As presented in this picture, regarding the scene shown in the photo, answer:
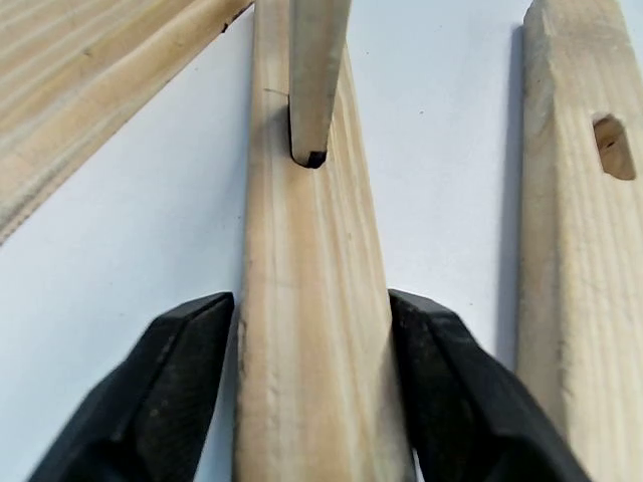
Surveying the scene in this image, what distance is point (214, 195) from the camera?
0.119 meters

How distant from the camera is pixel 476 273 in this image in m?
0.115

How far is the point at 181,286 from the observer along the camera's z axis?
0.106m

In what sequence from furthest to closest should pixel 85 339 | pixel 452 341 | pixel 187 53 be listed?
1. pixel 187 53
2. pixel 85 339
3. pixel 452 341

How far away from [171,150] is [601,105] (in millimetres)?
187

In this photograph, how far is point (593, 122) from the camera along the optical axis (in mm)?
128

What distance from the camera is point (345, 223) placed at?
96 millimetres

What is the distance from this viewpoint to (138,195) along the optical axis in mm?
118

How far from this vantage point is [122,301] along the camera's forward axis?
0.338ft

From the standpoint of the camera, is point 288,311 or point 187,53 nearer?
point 288,311

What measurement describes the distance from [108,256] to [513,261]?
0.150 m

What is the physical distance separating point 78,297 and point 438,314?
11.3 cm

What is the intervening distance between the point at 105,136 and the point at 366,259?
0.396 ft

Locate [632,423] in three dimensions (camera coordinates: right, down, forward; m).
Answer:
(0.082, 0.040, 0.076)

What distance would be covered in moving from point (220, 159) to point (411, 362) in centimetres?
10.6

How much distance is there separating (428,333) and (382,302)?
0.063ft

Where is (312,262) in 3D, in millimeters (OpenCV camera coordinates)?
(-1, -2, 89)

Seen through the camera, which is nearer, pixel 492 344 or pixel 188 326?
pixel 188 326

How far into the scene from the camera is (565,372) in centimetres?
8.2

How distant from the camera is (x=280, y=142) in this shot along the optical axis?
0.103 metres

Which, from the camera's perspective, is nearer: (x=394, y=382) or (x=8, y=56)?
(x=394, y=382)

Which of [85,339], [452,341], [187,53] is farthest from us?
[187,53]

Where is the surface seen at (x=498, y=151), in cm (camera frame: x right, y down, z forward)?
(8.4, -5.4, 13.9)
